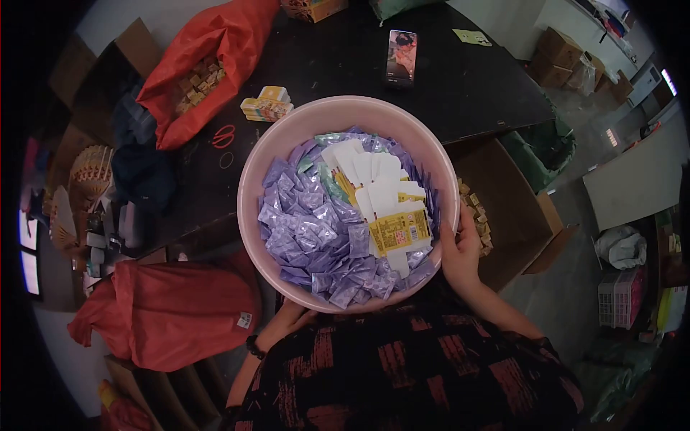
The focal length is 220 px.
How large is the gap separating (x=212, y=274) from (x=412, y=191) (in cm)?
77.3

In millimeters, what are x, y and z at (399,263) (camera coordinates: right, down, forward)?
(62, 77, 340)

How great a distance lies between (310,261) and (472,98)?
0.587 meters

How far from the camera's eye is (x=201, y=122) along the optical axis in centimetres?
48.8

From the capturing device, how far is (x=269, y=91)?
468 mm

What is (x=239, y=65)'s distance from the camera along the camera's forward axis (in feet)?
1.593

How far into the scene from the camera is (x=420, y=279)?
0.319 m

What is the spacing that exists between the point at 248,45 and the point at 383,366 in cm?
83.7

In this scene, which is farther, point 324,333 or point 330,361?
point 324,333

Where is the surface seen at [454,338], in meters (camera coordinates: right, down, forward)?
(0.099, 0.130, 0.190)

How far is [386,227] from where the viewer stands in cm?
33.3

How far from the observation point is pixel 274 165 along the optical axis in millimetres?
364

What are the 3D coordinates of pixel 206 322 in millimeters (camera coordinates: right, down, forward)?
(-572, 400, 604)

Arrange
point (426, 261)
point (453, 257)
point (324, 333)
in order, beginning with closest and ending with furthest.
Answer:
1. point (324, 333)
2. point (453, 257)
3. point (426, 261)

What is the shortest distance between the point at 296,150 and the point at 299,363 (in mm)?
349

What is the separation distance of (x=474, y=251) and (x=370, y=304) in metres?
0.177

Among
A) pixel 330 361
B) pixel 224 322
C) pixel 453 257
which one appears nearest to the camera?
pixel 330 361

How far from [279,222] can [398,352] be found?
0.269 metres

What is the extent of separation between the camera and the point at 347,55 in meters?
0.539

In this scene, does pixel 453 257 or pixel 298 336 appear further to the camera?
pixel 453 257

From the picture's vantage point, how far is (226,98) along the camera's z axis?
49.4cm

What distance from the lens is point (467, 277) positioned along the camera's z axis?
29.6 cm
